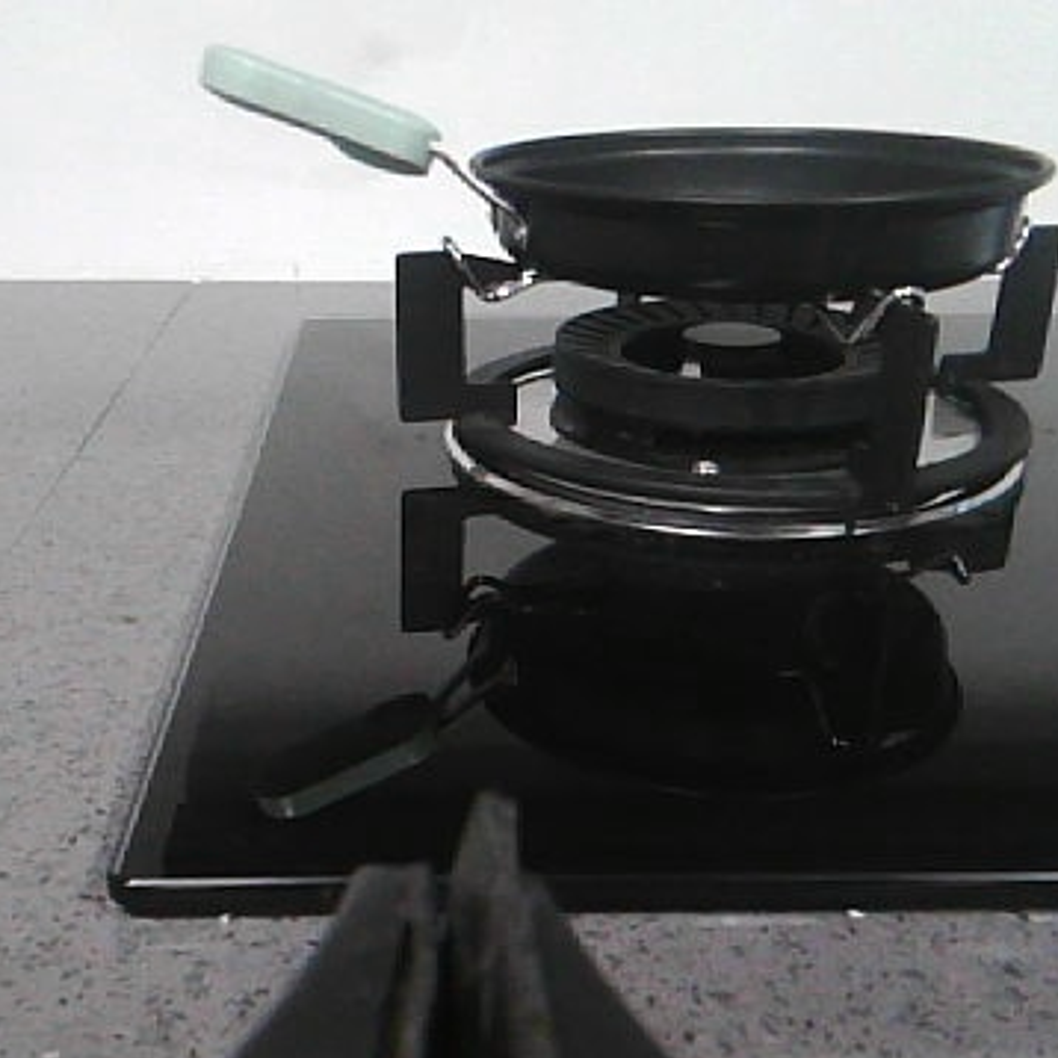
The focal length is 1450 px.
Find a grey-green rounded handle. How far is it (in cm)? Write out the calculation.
Position in the image: (373, 131)
Edges: (203, 65), (432, 153)
Size in pixels = √((432 − 203)² + (153 − 65)²) = 245 px
Actual size ≈ 6.3 cm
Distance = focal length × actual size ÷ size in pixels = 1450 × 6.3 ÷ 245 = 37.3 cm
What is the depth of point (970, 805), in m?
0.271
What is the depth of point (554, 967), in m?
0.099
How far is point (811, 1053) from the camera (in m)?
0.216
